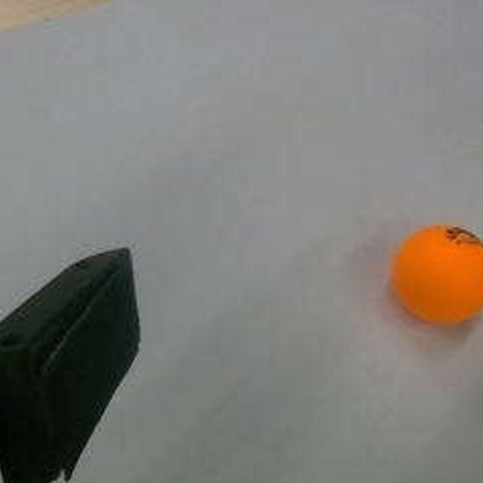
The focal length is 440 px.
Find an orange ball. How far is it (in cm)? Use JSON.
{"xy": [441, 262], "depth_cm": 16.4}
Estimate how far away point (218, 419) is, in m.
0.159
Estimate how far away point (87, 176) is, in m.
0.217
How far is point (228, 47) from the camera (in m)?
0.290
